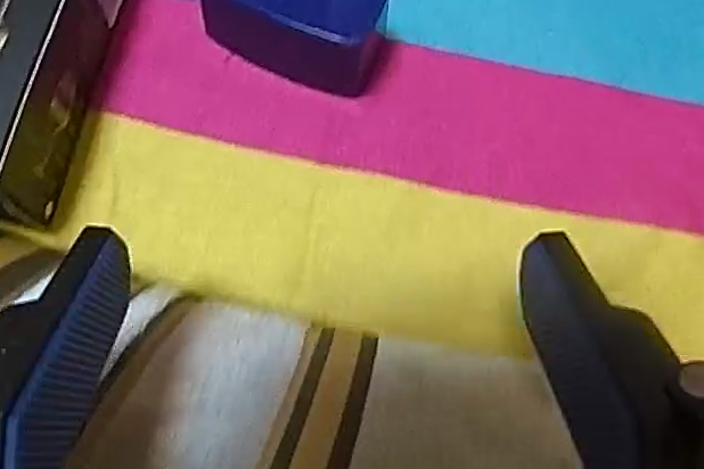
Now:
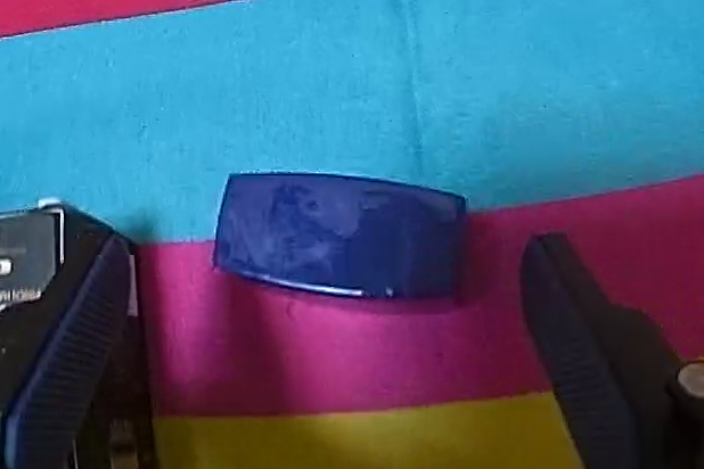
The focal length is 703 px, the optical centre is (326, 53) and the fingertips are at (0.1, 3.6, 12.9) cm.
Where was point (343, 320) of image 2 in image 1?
[265, 83]
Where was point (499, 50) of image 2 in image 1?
out of view
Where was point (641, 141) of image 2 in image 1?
[528, 39]
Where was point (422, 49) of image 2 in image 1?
out of view
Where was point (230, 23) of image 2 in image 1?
out of view
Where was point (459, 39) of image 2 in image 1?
out of view
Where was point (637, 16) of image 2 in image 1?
out of view
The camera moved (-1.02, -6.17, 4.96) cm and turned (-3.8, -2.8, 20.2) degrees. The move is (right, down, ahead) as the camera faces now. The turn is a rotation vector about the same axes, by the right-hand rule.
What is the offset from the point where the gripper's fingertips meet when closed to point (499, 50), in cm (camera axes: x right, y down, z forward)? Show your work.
Same point in image 1: out of view, so can't triangulate
Estimated depth ~ 16.9 cm
Right of the camera = (x - centre x) * depth / focal length = (499 - 326) * 16.9 / 703 = 4.2 cm
Down from the camera = (y - centre y) * depth / focal length = (50 - 53) * 16.9 / 703 = -0.1 cm
Offset = (right, down, depth) - fingertips = (4.2, -0.1, 16.9) - (0.1, 3.6, 12.9) = (4.1, -3.7, 4.0) cm
Between the fingers? no
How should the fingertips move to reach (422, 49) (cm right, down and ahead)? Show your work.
Same point in image 1: out of view, so can't triangulate
Estimated depth ~ 17.3 cm
Right of the camera = (x - centre x) * depth / focal length = (422 - 326) * 17.3 / 703 = 2.4 cm
Down from the camera = (y - centre y) * depth / focal length = (49 - 53) * 17.3 / 703 = -0.1 cm
Offset = (right, down, depth) - fingertips = (2.4, -0.1, 17.3) - (0.1, 3.6, 12.9) = (2.3, -3.7, 4.4) cm
Between the fingers? no
